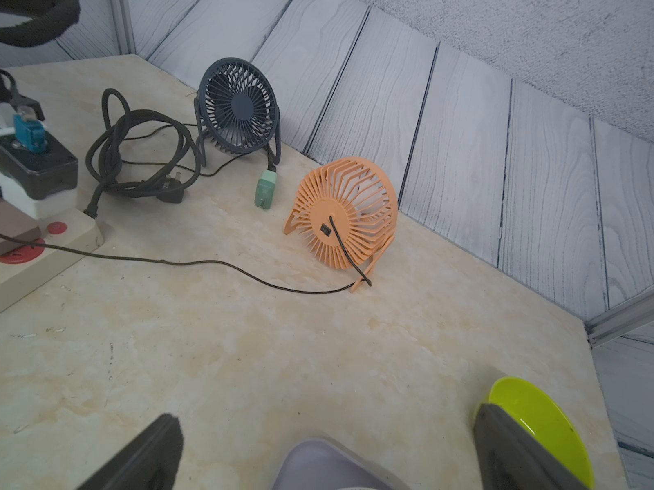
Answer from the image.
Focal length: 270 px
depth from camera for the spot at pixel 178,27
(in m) 0.573
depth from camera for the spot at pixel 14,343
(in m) 0.222
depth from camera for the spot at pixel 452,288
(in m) 0.461
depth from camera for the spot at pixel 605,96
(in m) 0.403
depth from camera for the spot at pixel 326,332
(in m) 0.332
